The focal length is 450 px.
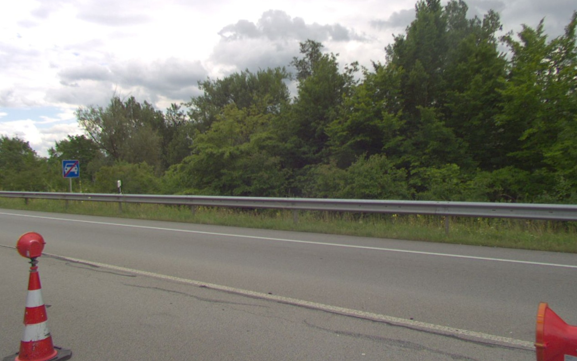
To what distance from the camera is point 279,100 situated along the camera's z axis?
23.9 metres

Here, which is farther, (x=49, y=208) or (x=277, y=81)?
(x=277, y=81)

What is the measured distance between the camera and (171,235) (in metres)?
11.1

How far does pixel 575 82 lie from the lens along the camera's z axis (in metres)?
15.9

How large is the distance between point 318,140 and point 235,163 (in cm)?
556

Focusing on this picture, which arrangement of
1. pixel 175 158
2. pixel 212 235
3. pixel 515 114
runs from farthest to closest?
1. pixel 175 158
2. pixel 515 114
3. pixel 212 235

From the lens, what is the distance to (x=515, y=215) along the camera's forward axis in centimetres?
930

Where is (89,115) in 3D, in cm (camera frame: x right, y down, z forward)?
(-2076, -657, 4605)

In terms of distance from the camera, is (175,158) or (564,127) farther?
(175,158)

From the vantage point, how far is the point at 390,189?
15.2m

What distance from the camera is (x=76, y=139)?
46860 mm

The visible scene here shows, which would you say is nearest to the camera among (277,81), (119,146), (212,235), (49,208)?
(212,235)

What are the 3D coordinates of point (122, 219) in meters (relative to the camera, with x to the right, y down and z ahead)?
(-5.80, 1.31, 15.60)

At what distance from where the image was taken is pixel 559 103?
14.2m

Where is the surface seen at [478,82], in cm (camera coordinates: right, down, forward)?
(647, -325, 1583)

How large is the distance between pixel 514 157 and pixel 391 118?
4.94 m

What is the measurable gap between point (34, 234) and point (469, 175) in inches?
528

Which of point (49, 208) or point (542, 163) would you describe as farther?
point (49, 208)

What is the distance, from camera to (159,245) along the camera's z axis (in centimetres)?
949

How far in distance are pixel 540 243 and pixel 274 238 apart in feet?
17.4

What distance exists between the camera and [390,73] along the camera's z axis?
1695cm

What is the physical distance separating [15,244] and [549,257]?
35.2 feet

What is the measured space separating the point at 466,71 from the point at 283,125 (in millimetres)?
7950
